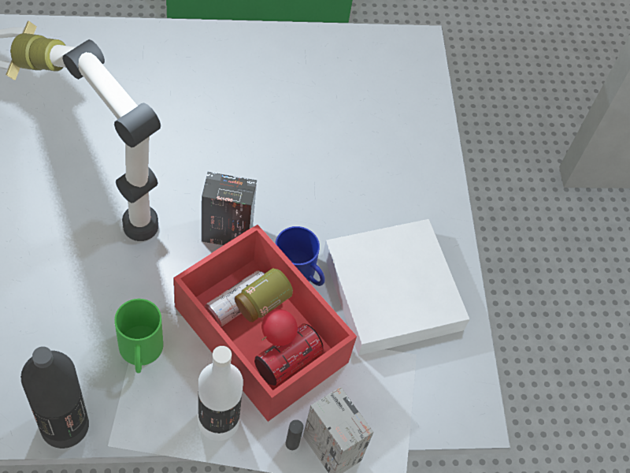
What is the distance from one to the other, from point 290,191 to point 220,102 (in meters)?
0.279

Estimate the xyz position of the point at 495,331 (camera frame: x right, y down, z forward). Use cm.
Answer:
(54.5, 28.6, 302.2)

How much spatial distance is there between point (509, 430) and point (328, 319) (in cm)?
117.4

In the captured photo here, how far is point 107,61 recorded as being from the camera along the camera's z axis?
2278mm

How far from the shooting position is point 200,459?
5.985 ft

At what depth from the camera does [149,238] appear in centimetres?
204.3

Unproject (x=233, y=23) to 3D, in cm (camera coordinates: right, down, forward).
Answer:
(-19.3, -50.5, 237.5)

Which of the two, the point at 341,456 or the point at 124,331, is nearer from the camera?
the point at 341,456

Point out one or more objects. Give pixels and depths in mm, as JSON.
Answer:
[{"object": "jar", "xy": [264, 295], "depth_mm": 1850}, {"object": "bottle", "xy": [55, 397], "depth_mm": 1614}]

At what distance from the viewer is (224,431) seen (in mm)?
1809

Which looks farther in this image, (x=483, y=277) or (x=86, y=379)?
(x=483, y=277)

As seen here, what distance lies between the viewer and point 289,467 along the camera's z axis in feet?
6.014

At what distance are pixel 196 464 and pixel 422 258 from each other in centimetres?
104.7

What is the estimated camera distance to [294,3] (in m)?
3.456

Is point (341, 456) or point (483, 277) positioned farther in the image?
point (483, 277)

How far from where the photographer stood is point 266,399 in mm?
1803

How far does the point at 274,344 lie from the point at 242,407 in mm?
137

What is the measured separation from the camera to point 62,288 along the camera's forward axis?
1974 mm
